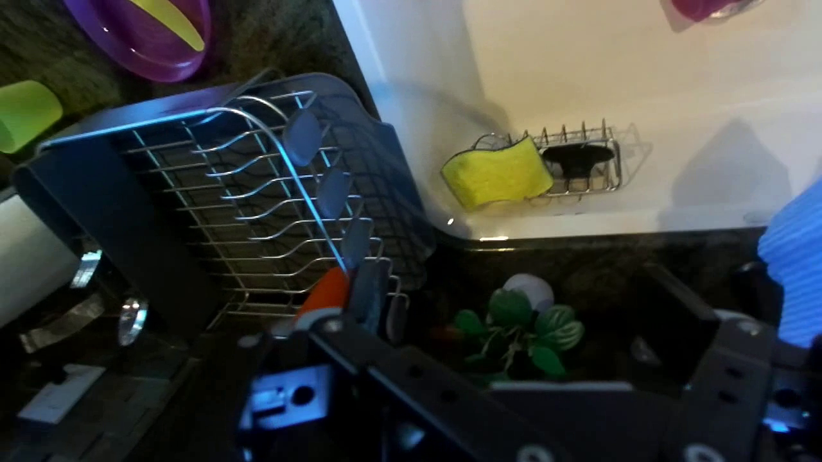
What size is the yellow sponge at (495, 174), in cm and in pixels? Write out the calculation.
True span ≈ 12.1 cm
Endpoints: (449, 186), (544, 163)
Apparent span = √((544 − 449)² + (186 − 163)²) = 98 px
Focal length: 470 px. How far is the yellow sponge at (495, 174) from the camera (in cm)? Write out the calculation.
Depth = focal length × true span ÷ apparent span = 470 × 12.1 ÷ 98 = 58.0 cm
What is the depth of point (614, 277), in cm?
54.4
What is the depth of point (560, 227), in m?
0.556
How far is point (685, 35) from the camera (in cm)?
55.8
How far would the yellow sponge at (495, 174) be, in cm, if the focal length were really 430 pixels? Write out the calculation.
Depth = focal length × true span ÷ apparent span = 430 × 12.1 ÷ 98 = 53.1 cm
